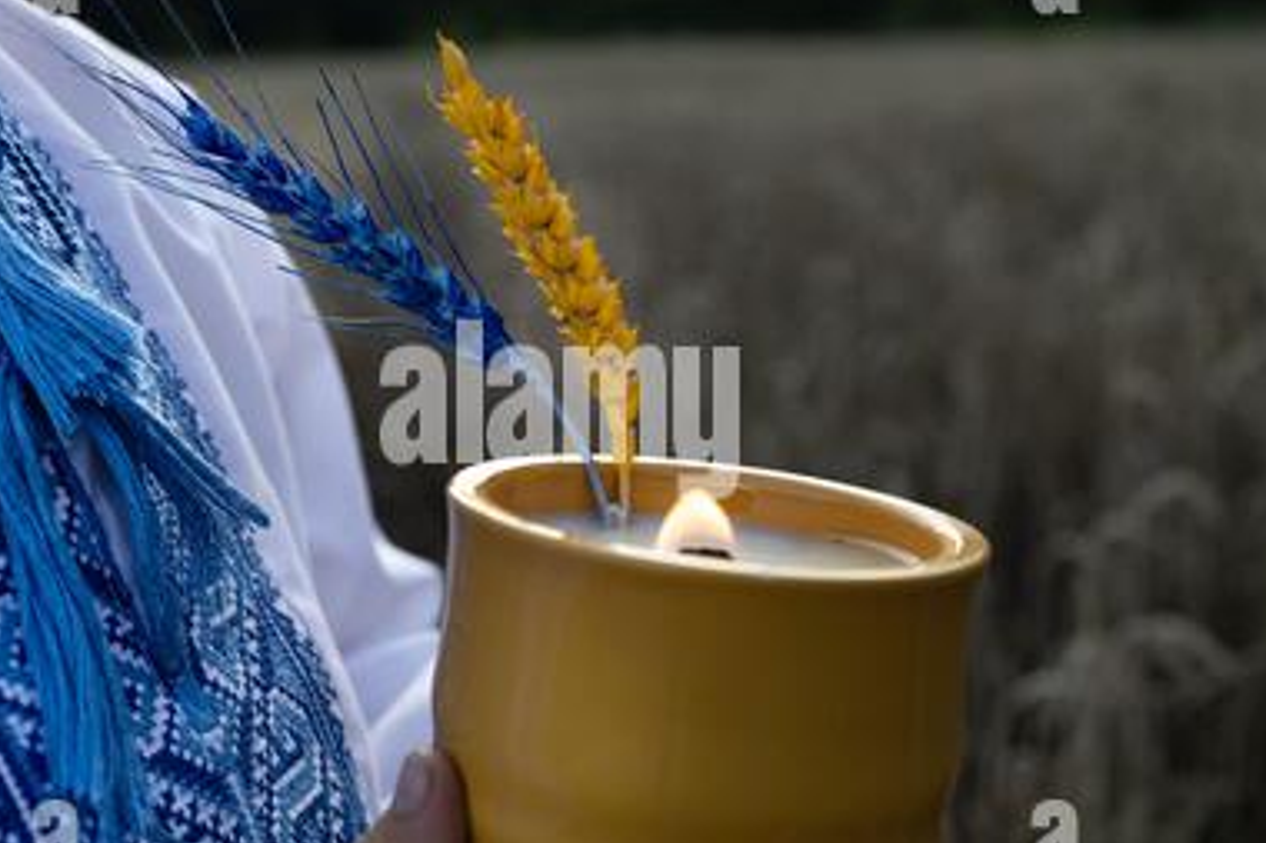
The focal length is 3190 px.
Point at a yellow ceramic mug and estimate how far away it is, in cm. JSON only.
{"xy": [697, 684], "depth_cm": 47.8}
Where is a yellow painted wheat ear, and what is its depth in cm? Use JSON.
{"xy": [548, 241], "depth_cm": 49.3}
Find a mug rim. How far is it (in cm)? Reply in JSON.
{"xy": [614, 554], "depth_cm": 47.6}
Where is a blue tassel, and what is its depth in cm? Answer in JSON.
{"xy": [61, 411], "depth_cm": 60.0}
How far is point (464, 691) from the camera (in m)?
0.501
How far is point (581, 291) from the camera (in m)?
0.494
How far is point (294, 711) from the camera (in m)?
0.653
